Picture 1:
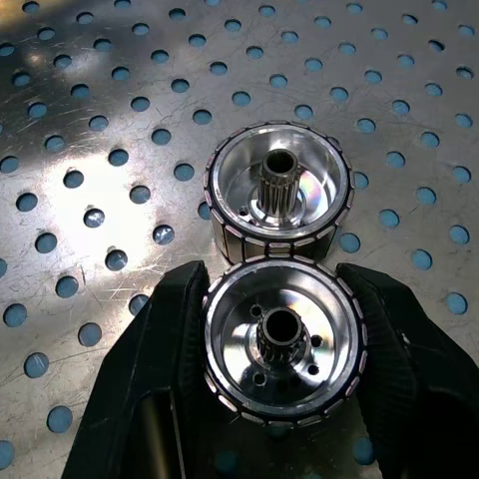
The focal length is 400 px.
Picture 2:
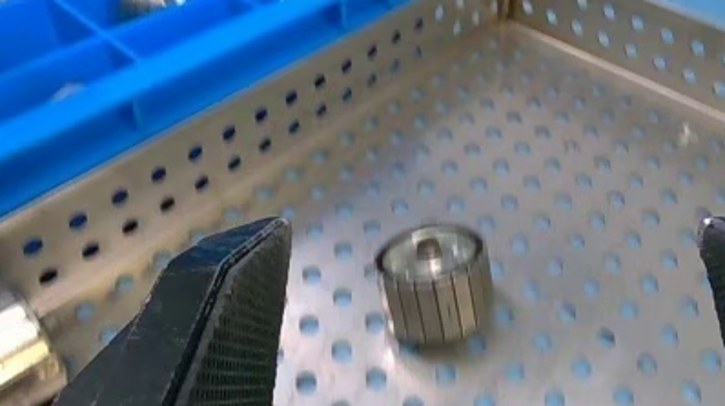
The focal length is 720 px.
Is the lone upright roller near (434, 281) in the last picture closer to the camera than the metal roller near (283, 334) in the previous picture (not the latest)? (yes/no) no
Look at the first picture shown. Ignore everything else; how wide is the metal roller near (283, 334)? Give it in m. 0.033 meters
